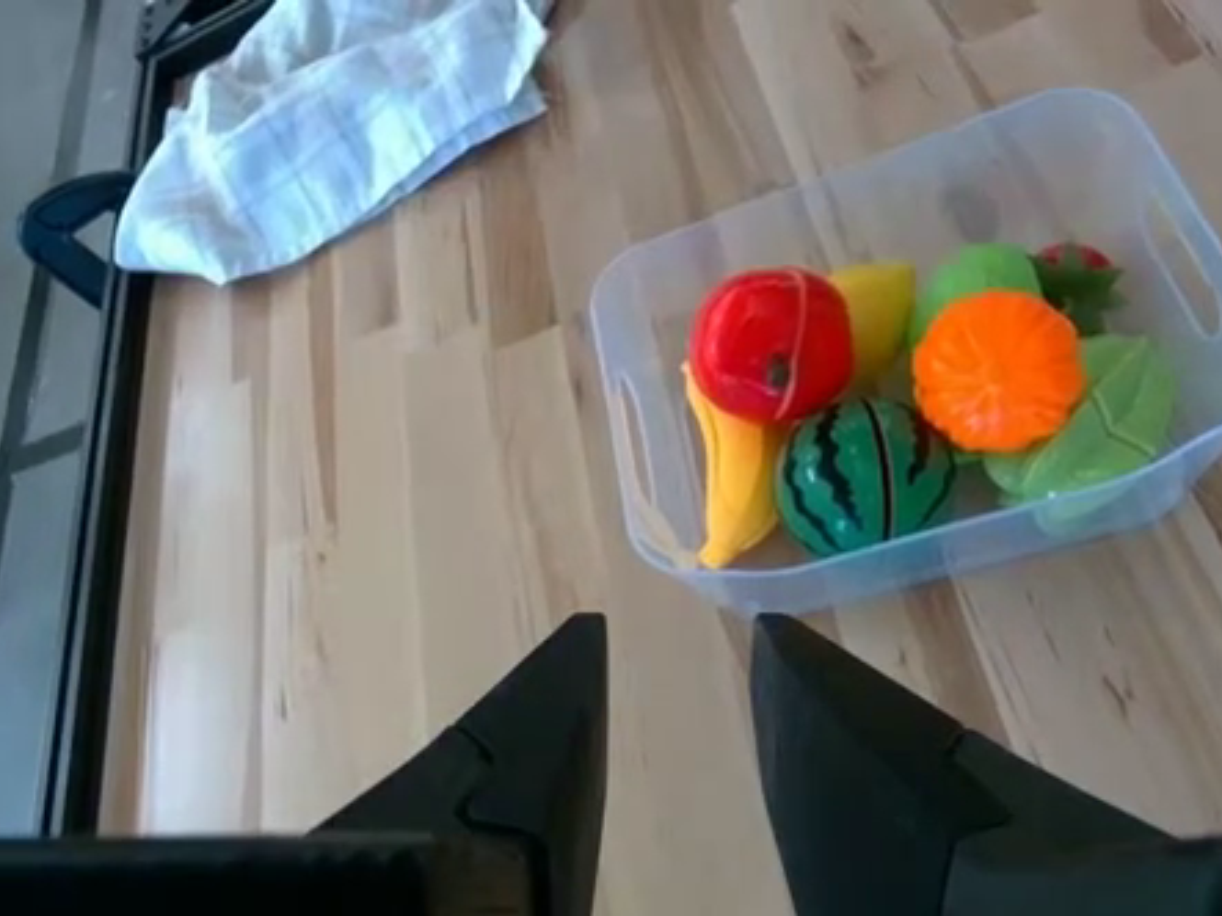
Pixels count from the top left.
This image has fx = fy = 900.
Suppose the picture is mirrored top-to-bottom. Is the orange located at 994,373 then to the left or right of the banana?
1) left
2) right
2
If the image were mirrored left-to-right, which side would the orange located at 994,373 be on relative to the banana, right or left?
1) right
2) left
2
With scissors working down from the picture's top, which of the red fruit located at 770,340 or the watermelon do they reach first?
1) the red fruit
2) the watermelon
1
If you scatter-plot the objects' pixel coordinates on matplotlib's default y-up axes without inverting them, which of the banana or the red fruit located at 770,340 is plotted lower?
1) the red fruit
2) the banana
1
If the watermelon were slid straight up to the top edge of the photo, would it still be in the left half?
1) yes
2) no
2
